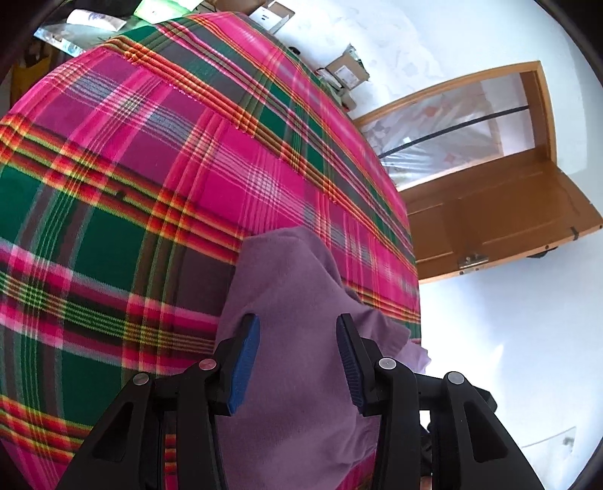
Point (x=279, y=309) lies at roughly 141 mm from the camera.
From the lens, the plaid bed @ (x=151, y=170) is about 117 mm away.
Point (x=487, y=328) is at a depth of 1004 mm.
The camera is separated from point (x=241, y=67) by 208 mm.
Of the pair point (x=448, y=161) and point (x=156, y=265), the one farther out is point (x=448, y=161).
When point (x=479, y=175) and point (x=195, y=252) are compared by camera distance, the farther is point (x=479, y=175).
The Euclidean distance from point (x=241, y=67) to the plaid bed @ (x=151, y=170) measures 204 mm.
